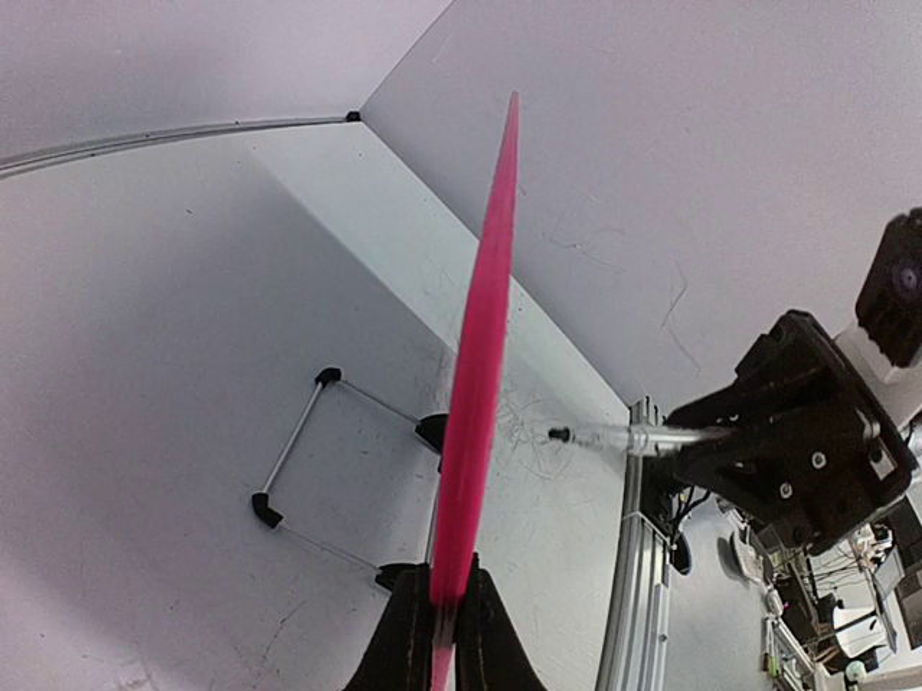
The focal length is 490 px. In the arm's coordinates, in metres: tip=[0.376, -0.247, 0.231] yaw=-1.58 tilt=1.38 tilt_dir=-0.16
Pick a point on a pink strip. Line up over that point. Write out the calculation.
Pink strip: pixel (479, 373)
Where the gripper would land: (197, 671)
Gap right in the image: about -0.031 m, ignoring height (the point only appears right of the landing spot because of the viewpoint)
Gap up in the image: about 0.008 m
Image right, in the arm's axes = (cos(yaw), sin(yaw)) = (cos(-1.58), sin(-1.58)) = (-0.009, -1.000)
Image up, in the arm's axes = (-sin(yaw), cos(yaw)) = (1.000, -0.009)
Move = gap right * image right + gap up * image up = -0.031 * (-0.009, -1.000) + 0.008 * (1.000, -0.009) = (0.008, 0.031) m
New position = tip + move = (0.376, -0.247) + (0.008, 0.031) = (0.384, -0.216) m
Distance to move = sqrt(0.008^2 + 0.031^2) = 0.032 m
Lined up to begin with (within 0.02 m)? 0.032 >= 0.02, so no
